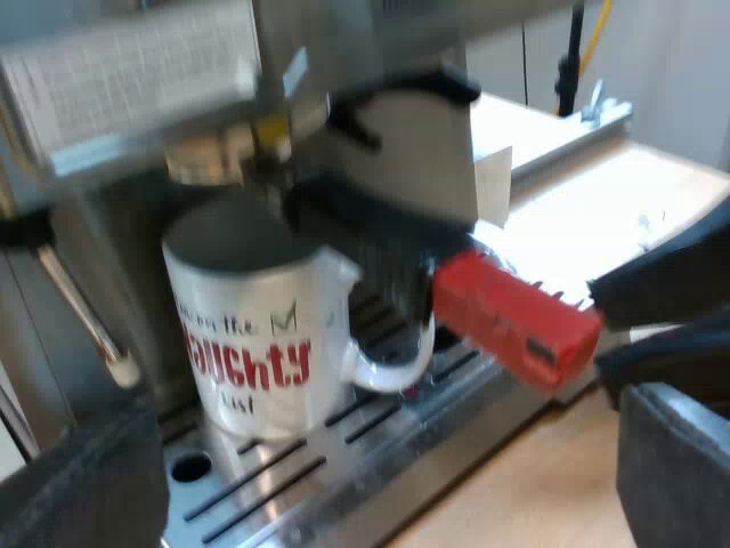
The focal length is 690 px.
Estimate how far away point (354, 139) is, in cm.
33.4
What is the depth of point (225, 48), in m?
0.196
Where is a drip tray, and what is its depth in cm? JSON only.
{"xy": [346, 485], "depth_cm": 32.5}
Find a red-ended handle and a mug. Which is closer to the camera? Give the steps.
Red-ended handle: pixel (541, 337), depth ≈ 18.0 cm
Mug: pixel (262, 291), depth ≈ 29.0 cm
Comparison: 18.0 < 29.0
Closer: red-ended handle
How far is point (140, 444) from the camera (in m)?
0.111
